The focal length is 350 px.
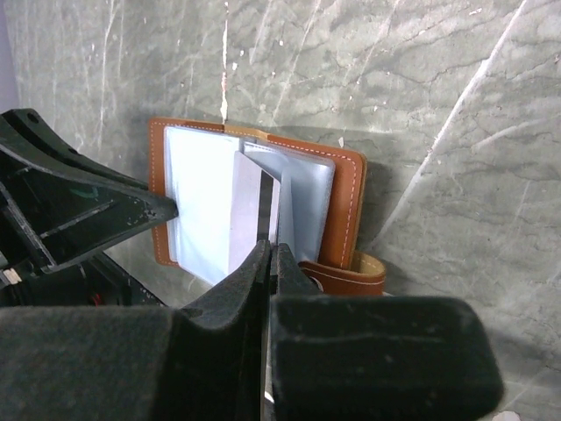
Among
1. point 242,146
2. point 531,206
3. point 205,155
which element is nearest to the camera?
point 531,206

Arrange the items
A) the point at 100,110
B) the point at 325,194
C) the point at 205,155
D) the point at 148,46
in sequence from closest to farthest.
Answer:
the point at 325,194 < the point at 205,155 < the point at 148,46 < the point at 100,110

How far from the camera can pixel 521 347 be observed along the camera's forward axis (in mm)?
118

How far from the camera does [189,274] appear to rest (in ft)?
0.865

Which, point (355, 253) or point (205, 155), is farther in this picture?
point (205, 155)

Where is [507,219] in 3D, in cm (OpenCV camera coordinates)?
(7.4, 0.4, 11.5)

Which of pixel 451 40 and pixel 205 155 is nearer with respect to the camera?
pixel 451 40

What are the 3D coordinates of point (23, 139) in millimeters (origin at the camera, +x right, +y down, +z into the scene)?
(-155, -40, 200)

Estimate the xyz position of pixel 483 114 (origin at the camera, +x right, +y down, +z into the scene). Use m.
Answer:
(0.065, -0.031, 0.114)

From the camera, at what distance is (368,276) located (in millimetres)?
137

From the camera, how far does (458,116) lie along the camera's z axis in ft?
0.391

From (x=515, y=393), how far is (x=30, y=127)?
0.284 meters

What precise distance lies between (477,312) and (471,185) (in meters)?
0.047

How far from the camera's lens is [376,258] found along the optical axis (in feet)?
0.494

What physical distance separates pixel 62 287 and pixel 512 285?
0.413 meters

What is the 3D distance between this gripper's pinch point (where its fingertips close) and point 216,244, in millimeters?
63

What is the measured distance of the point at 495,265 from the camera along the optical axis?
119 mm

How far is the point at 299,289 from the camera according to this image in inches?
3.60

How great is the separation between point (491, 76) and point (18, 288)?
16.79 inches

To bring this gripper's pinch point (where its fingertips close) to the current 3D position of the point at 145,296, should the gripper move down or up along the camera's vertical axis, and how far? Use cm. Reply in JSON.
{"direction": "down", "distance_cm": 6.8}

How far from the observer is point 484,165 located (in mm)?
116

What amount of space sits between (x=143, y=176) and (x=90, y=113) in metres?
0.116

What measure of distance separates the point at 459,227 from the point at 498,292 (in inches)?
1.01

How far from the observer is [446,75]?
4.70 inches

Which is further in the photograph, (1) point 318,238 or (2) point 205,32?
(2) point 205,32

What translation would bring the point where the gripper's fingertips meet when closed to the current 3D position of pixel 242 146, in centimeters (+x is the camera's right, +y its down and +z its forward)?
(-1.9, -4.7, 1.9)

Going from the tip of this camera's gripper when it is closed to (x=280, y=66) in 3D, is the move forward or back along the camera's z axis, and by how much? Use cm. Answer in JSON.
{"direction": "forward", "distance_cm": 1.9}
